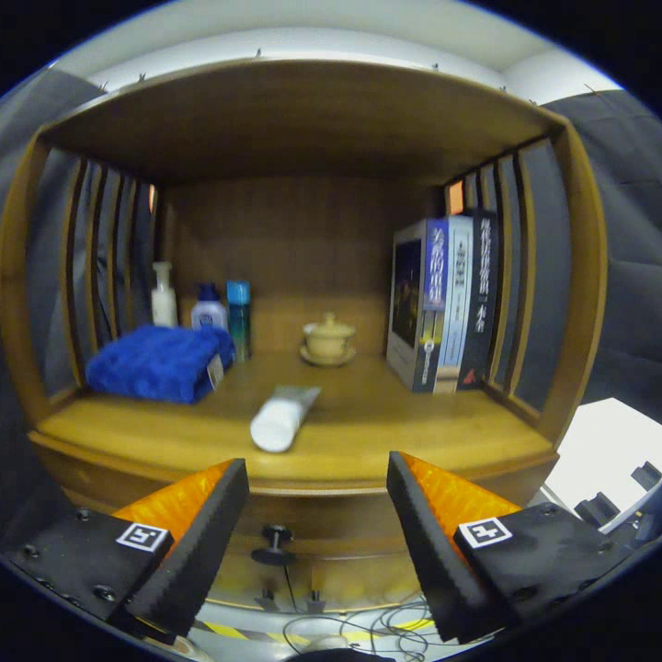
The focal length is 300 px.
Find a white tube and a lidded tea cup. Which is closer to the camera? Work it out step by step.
White tube: pixel (282, 419), depth ≈ 26.1 cm
Lidded tea cup: pixel (328, 341), depth ≈ 49.4 cm
Compare the depths: 26.1 < 49.4
Closer: white tube
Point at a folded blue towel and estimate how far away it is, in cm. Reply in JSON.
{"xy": [162, 362], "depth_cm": 34.3}
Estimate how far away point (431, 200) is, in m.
0.527
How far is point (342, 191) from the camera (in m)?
0.526
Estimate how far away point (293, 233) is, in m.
0.546
